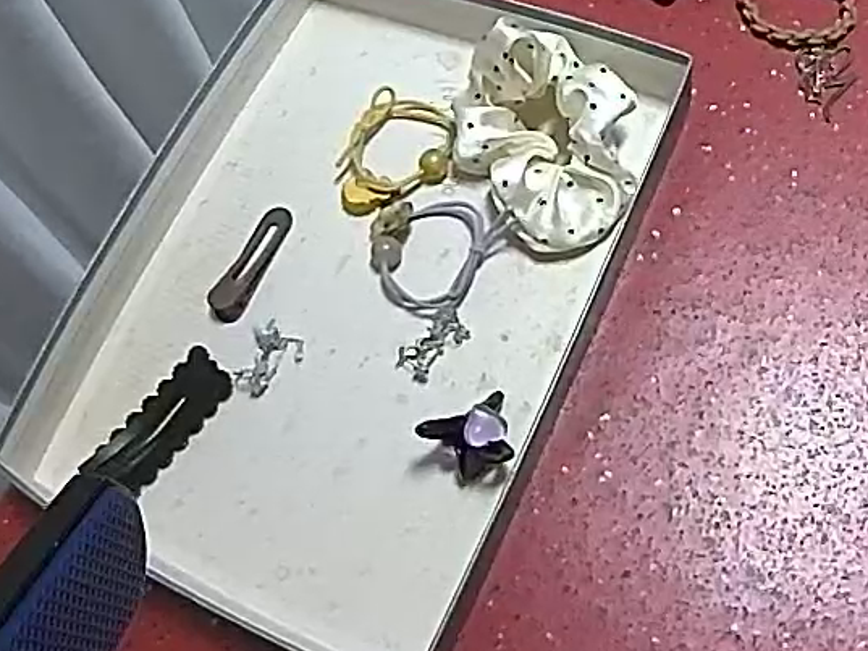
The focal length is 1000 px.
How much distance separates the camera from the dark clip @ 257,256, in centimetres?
42.4 centimetres

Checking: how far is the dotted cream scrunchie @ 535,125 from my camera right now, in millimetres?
437 millimetres

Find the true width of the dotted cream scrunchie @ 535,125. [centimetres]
8.4 centimetres

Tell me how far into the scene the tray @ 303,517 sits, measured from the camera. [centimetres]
37.1 centimetres

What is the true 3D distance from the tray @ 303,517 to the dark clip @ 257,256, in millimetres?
118 millimetres

